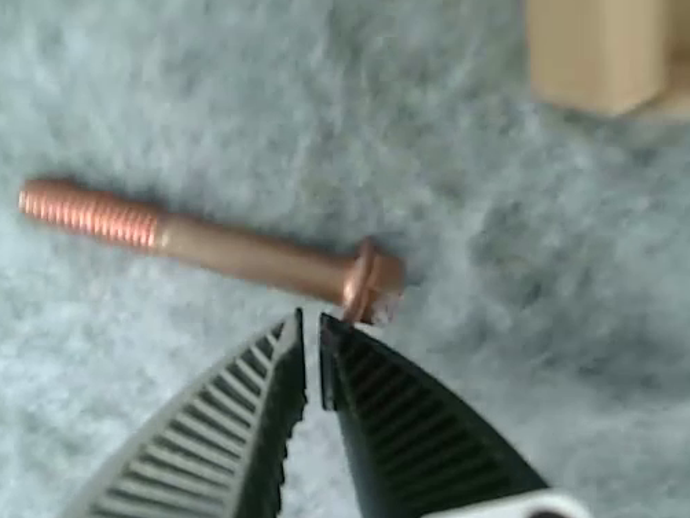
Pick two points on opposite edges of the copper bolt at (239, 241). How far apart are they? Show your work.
Physical span ≈ 7.2 cm
Edge pixels: (44, 178), (398, 292)
Apparent span = √((398 - 44)² + (292 - 178)²) = 372 px
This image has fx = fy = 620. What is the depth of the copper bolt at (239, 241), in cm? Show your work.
Distance from the camera = focal length · physical span / apparent span = 620 · 7.2 / 372 = 12.0 cm
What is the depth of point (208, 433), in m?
0.09
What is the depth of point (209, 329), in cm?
13.1
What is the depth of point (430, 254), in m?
0.13
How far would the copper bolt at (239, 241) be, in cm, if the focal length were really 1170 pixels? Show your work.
Distance from the camera = focal length · physical span / apparent span = 1170 · 7.2 / 372 = 22.6 cm
